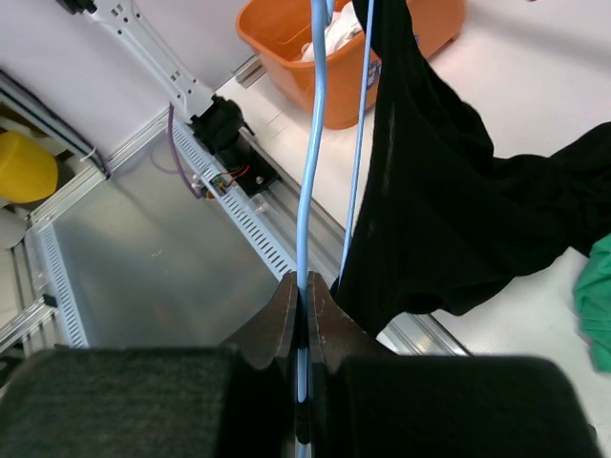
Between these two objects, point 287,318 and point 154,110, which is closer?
point 287,318

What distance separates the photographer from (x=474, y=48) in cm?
66.8

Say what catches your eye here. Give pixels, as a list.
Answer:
- black cloth (439, 191)

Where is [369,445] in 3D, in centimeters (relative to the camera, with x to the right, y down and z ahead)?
(0.5, 1.6, 2.9)

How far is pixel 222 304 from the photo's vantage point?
0.599 m

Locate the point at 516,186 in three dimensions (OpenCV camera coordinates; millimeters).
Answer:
(252, -57, 443)

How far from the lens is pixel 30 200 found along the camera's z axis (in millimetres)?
2011

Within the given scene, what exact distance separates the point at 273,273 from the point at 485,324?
0.310m

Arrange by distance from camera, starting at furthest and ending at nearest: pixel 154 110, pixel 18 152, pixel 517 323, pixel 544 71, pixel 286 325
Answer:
1. pixel 18 152
2. pixel 154 110
3. pixel 544 71
4. pixel 517 323
5. pixel 286 325

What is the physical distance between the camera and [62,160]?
211.3 centimetres

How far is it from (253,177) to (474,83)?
418mm

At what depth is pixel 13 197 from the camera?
6.493 feet

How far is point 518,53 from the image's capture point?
2.066 feet

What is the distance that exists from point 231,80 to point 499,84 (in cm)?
57.4

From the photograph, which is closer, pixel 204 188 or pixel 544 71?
pixel 544 71

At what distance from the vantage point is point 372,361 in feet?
0.108

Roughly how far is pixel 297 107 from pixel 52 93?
49.1 cm

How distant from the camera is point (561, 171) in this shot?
1.537ft
